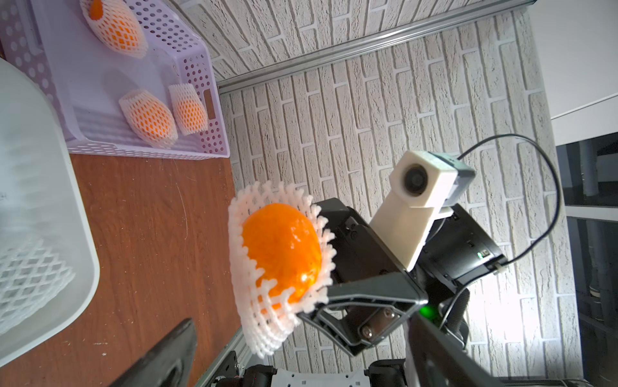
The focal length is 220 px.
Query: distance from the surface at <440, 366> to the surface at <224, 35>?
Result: 70.4 cm.
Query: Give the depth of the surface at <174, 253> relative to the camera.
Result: 43.1 cm.
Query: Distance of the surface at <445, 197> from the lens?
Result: 17.2 cm.
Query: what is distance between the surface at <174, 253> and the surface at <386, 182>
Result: 58.3 cm.
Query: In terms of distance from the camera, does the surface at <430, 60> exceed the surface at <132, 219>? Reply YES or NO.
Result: YES.
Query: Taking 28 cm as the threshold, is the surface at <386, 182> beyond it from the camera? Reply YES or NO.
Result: YES.
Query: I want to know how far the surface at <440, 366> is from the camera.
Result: 7.3 cm.
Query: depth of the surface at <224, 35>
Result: 55.7 cm.
